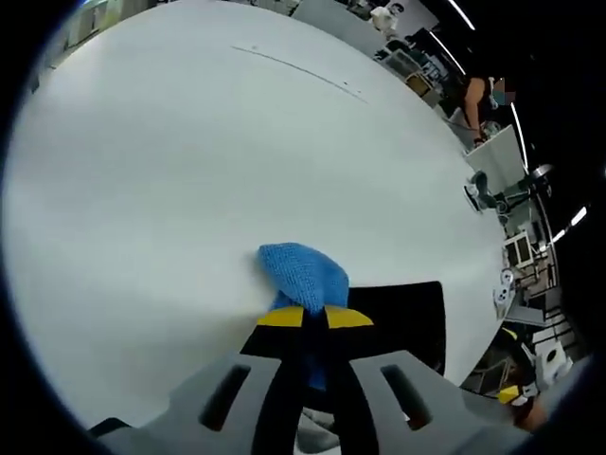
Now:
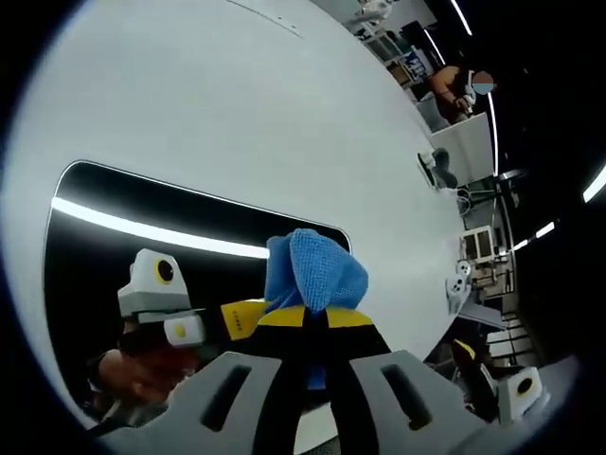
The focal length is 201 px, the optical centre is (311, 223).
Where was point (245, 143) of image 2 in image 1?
[388, 239]
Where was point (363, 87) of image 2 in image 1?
[418, 138]
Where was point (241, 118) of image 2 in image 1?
[380, 219]
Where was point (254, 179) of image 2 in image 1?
[398, 264]
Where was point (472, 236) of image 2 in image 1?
[512, 244]
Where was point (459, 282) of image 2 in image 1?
[504, 291]
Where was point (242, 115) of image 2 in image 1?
[379, 215]
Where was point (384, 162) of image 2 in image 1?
[448, 212]
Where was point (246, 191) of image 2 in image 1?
[397, 273]
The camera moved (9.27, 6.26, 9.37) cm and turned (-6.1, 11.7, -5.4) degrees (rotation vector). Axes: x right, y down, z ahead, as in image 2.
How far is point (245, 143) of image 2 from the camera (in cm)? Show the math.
Same point in image 1: (388, 239)
Lens distortion: too large to triangulate
Estimated depth ≈ 14.2 cm
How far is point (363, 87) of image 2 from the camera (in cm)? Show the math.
Same point in image 1: (418, 138)
Lens distortion: too large to triangulate
Estimated depth ≈ 37.2 cm
